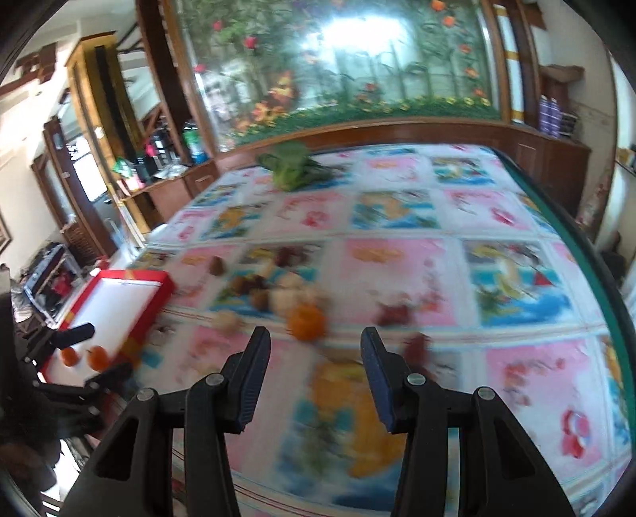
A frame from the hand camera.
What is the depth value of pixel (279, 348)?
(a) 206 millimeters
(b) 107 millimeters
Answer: a
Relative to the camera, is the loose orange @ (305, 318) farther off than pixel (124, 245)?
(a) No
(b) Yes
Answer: a
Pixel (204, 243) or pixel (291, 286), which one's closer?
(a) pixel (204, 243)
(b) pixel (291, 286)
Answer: b
